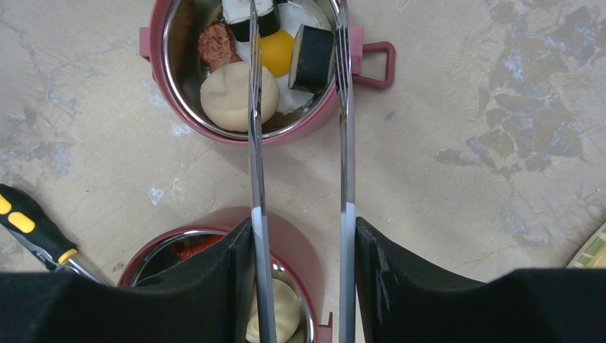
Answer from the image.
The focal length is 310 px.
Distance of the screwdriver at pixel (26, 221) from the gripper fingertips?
Roughly 31.1 cm
